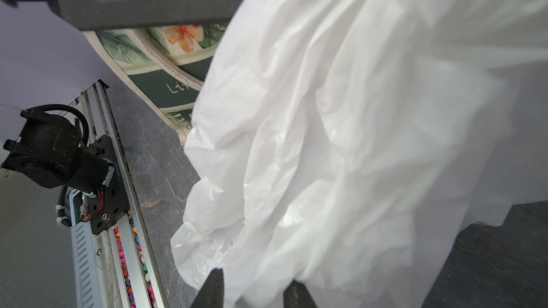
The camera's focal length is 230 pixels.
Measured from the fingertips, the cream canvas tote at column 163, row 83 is 24.9 cm away.
